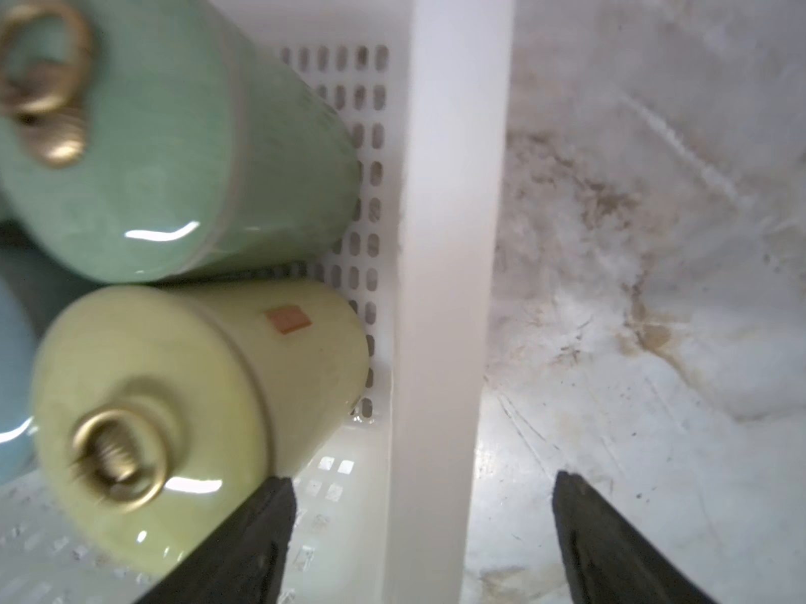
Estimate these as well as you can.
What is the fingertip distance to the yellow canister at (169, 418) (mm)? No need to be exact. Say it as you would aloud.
Sixty-eight millimetres

